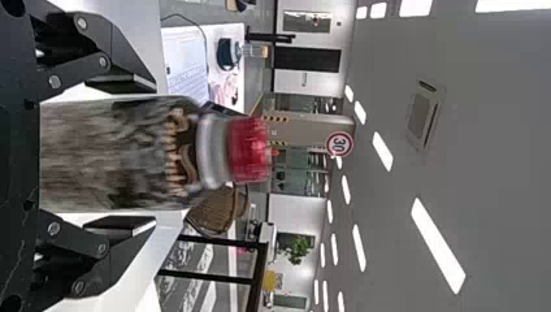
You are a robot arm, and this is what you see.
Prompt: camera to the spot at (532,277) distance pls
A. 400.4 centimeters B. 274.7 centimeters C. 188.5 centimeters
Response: C

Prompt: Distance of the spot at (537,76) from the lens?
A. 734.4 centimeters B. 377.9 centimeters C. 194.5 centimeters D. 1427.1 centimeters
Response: C

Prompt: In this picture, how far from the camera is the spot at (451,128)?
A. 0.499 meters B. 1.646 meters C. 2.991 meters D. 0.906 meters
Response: C

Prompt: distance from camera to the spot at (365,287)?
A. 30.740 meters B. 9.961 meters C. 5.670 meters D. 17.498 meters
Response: C

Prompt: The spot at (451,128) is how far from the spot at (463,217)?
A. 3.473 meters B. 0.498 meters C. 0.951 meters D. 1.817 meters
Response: C

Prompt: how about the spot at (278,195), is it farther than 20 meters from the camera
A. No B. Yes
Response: A

